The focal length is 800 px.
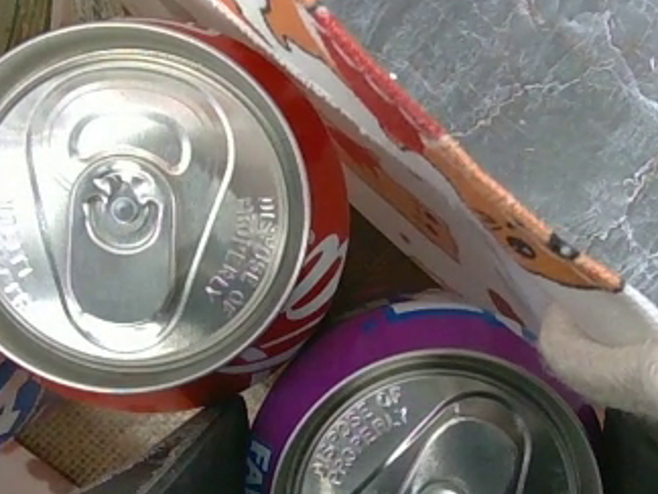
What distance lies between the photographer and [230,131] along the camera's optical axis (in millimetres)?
122

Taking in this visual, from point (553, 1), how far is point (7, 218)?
172 millimetres

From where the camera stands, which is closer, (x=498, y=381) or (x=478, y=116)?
(x=498, y=381)

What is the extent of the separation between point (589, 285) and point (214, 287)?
0.06m

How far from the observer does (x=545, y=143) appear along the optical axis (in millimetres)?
233

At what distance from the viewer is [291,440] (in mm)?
123

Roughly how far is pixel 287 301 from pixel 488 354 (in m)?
0.03

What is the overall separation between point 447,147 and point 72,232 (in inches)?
2.41

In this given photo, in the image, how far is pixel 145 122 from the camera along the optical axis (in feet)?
0.40

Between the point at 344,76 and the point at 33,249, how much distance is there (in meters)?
0.06

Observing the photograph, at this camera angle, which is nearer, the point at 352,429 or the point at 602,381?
the point at 602,381

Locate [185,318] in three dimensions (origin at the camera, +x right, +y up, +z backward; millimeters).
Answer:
(-21, -11, -122)

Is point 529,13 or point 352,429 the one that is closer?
point 352,429

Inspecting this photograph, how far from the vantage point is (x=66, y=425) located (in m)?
0.23

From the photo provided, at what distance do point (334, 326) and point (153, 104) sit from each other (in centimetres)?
4.7

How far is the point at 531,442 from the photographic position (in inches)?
4.72

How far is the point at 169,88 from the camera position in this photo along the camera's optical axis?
0.12 metres

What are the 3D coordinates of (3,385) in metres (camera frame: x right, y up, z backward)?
(-0.059, -0.025, -0.152)

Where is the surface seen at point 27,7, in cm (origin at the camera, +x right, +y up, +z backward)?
(-5.0, 4.0, -14.5)

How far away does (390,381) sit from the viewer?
0.402ft

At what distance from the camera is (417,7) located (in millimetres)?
234

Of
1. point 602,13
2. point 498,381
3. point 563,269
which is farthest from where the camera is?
point 602,13

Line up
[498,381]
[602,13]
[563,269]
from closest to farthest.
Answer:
[563,269], [498,381], [602,13]
